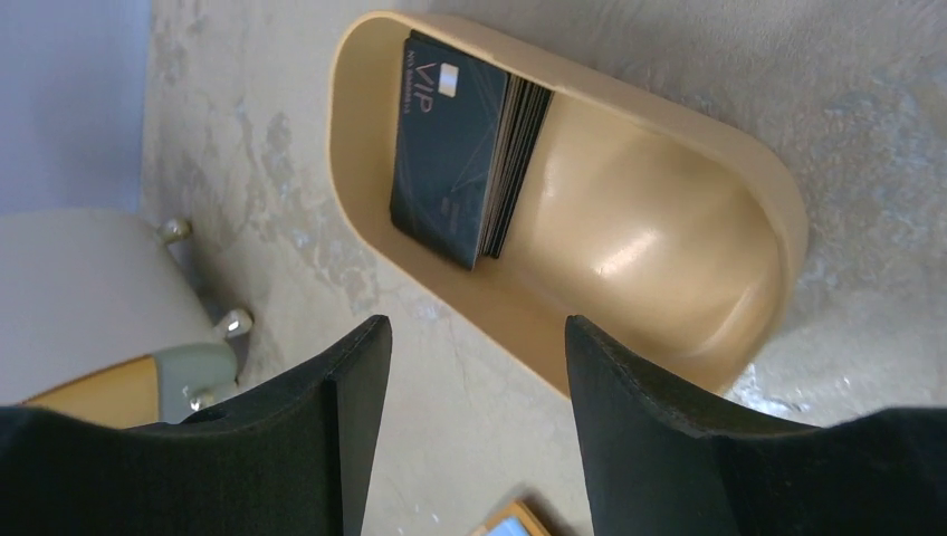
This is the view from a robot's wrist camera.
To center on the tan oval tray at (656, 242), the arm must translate right.
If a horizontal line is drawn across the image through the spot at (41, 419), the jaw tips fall above it.
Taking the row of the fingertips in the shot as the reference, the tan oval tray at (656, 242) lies above it.
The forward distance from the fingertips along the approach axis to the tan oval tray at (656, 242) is 39 millimeters.
